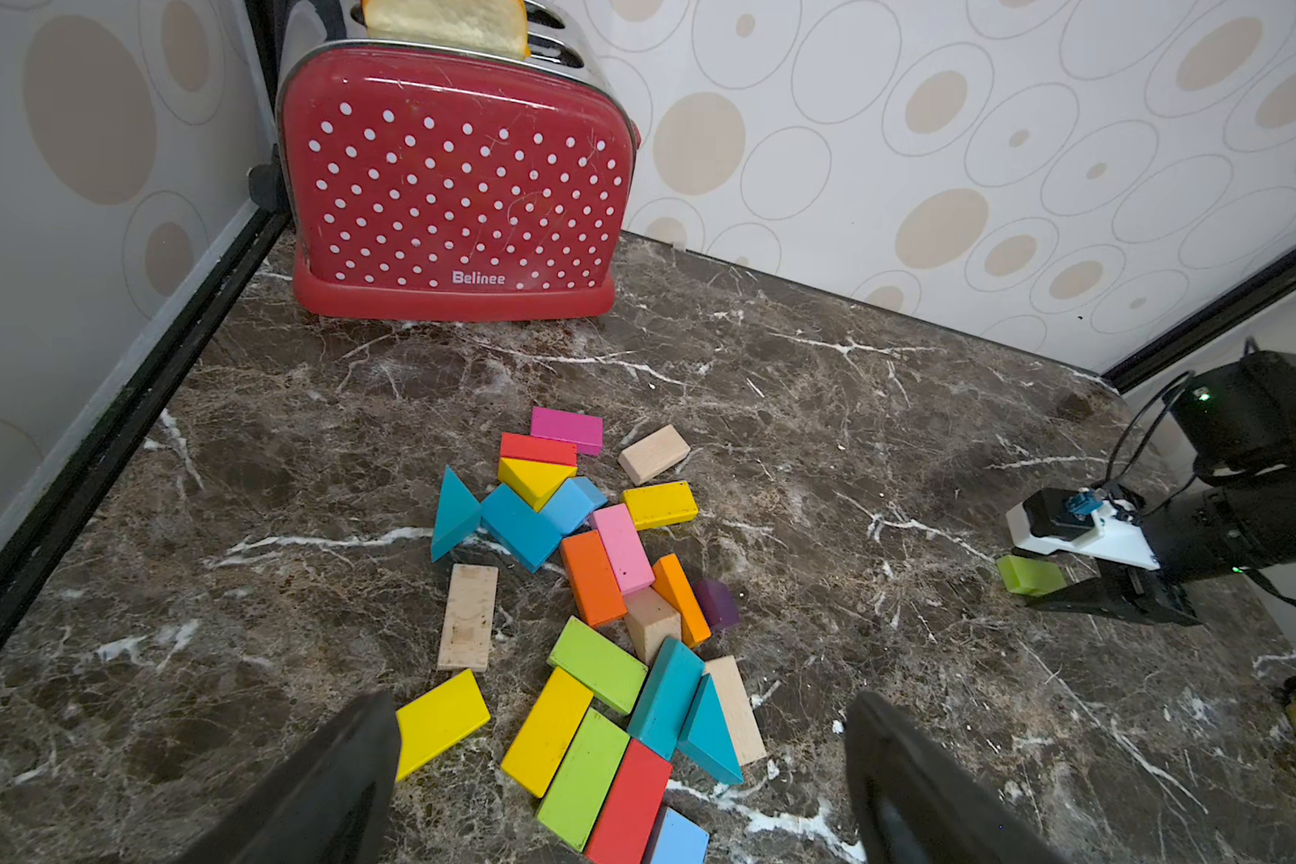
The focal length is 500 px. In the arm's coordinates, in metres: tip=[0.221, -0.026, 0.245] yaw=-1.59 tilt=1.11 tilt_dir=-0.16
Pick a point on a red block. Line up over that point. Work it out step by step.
Red block: pixel (638, 785)
Spot straight below the gripper: (499, 785)
Gap right in the picture: about 0.080 m
Gap up in the picture: about 0.001 m
Picture right, in the arm's axes = (cos(yaw), sin(yaw)) = (cos(-1.59), sin(-1.59)) = (-0.019, -1.000)
Picture up, in the arm's axes = (-sin(yaw), cos(yaw)) = (1.000, -0.019)
Move = gap right * picture right + gap up * picture up = 0.080 * (-0.019, -1.000) + 0.001 * (1.000, -0.019) = (-0.001, -0.080) m
New position = tip + move = (0.221, -0.026) + (-0.001, -0.080) = (0.220, -0.106) m
Distance to move = sqrt((-0.001)^2 + (-0.080)^2) = 0.080 m
Already lined up (within 0.02 m)? 0.080 >= 0.02, so no
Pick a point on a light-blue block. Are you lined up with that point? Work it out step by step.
Light-blue block: pixel (668, 693)
Spot straight below the gripper: (499, 785)
Gap right in the picture: about 0.098 m
Gap up in the picture: about 0.047 m
Picture right, in the arm's axes = (cos(yaw), sin(yaw)) = (cos(-1.59), sin(-1.59)) = (-0.019, -1.000)
Picture up, in the arm's axes = (-sin(yaw), cos(yaw)) = (1.000, -0.019)
Move = gap right * picture right + gap up * picture up = 0.098 * (-0.019, -1.000) + 0.047 * (1.000, -0.019) = (0.045, -0.099) m
New position = tip + move = (0.221, -0.026) + (0.045, -0.099) = (0.266, -0.125) m
Distance to move = sqrt(0.045^2 + (-0.099)^2) = 0.109 m
Lined up (within 0.02 m)? 0.109 >= 0.02, so no
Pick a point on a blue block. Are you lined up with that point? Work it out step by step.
Blue block: pixel (525, 532)
Spot straight below the gripper: (499, 785)
Gap right in the picture: about -0.002 m
Gap up in the picture: about 0.141 m
Picture right, in the arm's axes = (cos(yaw), sin(yaw)) = (cos(-1.59), sin(-1.59)) = (-0.019, -1.000)
Picture up, in the arm's axes = (-sin(yaw), cos(yaw)) = (1.000, -0.019)
Move = gap right * picture right + gap up * picture up = -0.002 * (-0.019, -1.000) + 0.141 * (1.000, -0.019) = (0.141, -0.001) m
New position = tip + move = (0.221, -0.026) + (0.141, -0.001) = (0.362, -0.027) m
Distance to move = sqrt(0.141^2 + (-0.001)^2) = 0.141 m
Lined up (within 0.02 m)? 0.141 >= 0.02, so no
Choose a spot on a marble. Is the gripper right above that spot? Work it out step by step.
Marble: pixel (243, 597)
Spot straight below the gripper: (499, 785)
Gap right in the picture: about -0.164 m
Gap up in the picture: about 0.087 m
Picture right, in the arm's axes = (cos(yaw), sin(yaw)) = (cos(-1.59), sin(-1.59)) = (-0.019, -1.000)
Picture up, in the arm's axes = (-sin(yaw), cos(yaw)) = (1.000, -0.019)
Move = gap right * picture right + gap up * picture up = -0.164 * (-0.019, -1.000) + 0.087 * (1.000, -0.019) = (0.090, 0.162) m
New position = tip + move = (0.221, -0.026) + (0.090, 0.162) = (0.311, 0.136) m
Distance to move = sqrt(0.090^2 + 0.162^2) = 0.185 m
Lined up (within 0.02 m)? 0.185 >= 0.02, so no
